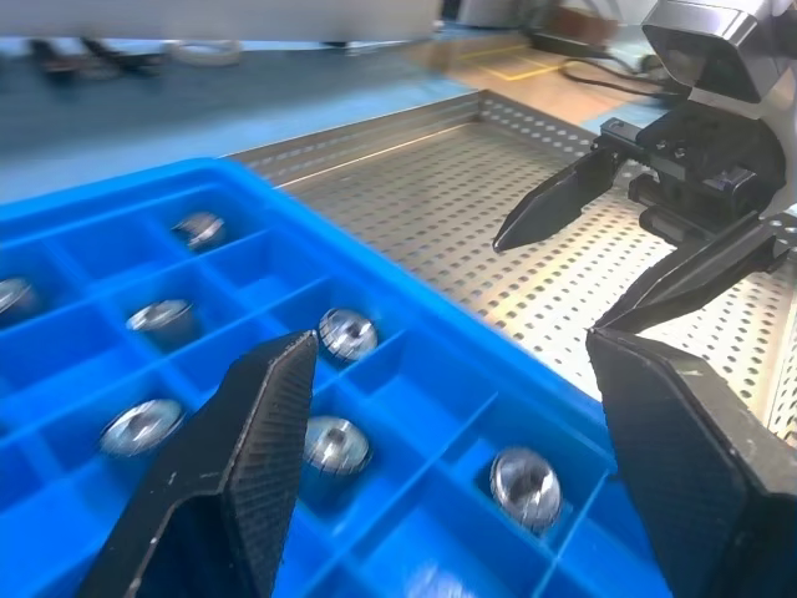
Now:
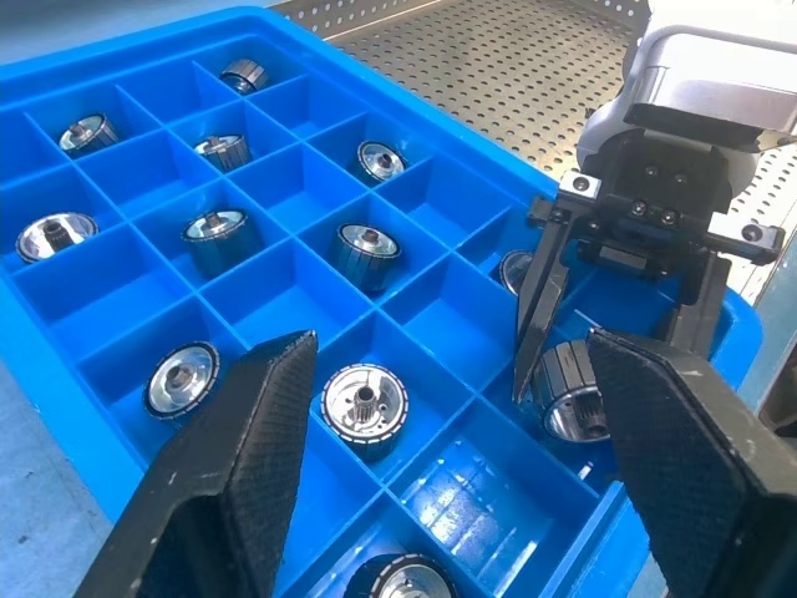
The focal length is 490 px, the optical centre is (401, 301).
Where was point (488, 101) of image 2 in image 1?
[462, 249]
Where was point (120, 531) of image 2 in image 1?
on the gripper
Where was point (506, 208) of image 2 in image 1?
[495, 396]
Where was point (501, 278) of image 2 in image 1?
[492, 489]
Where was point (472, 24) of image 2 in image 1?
[441, 167]
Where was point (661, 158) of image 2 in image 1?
hidden
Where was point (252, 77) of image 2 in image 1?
[208, 232]
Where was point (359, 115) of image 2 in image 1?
[325, 279]
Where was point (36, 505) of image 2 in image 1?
out of view
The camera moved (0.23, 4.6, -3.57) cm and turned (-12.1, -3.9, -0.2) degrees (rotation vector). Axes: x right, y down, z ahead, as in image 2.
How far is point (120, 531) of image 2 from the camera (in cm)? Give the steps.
In image 1: it moves with the camera, so can't triangulate
Estimated depth ~ 5.8 cm
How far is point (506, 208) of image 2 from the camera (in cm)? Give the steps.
In image 1: (495, 396)
Lens distortion: small
With the camera's turn undone = (495, 396) rotated by (12.1, 3.9, 0.2) degrees = (528, 292)
Parallax in y = 292 - 208 = 84 px
Pixels from centre = 292 - 301 = -9 px
Depth = (focal length * move down - pixels from centre * move ahead) / parallax = (490 * 4.6 - (-9) * (-3.57)) / 84 = (2254 - 32.13) / 84 = 2221.87 / 84 = 26.5 cm
